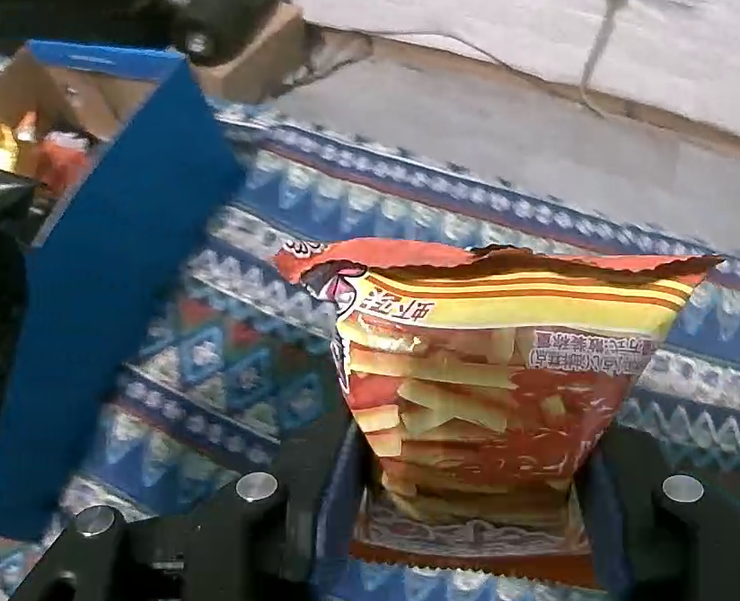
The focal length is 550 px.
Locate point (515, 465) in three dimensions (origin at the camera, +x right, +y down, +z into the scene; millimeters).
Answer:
(23, 28, 87)

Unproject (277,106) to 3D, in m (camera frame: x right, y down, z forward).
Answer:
(-0.179, -0.351, 0.972)

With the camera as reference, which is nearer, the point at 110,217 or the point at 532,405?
the point at 532,405

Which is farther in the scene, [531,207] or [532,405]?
[531,207]

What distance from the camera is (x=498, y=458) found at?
8.7 centimetres

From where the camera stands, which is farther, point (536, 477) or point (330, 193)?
point (330, 193)

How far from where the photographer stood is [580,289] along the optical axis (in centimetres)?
8.1

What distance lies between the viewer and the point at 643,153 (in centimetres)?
82.1

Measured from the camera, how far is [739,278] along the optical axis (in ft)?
1.00

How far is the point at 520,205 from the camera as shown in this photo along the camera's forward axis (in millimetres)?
353

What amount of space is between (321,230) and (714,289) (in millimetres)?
267

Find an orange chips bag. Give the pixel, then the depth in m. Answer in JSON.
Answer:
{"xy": [494, 366], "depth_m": 0.083}

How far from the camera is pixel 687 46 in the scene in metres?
0.68

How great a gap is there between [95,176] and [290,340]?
0.15 m

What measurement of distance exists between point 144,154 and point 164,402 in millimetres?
148

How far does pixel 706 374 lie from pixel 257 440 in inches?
11.13

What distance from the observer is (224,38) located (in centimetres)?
83.5

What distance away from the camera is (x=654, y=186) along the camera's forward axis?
2.616ft
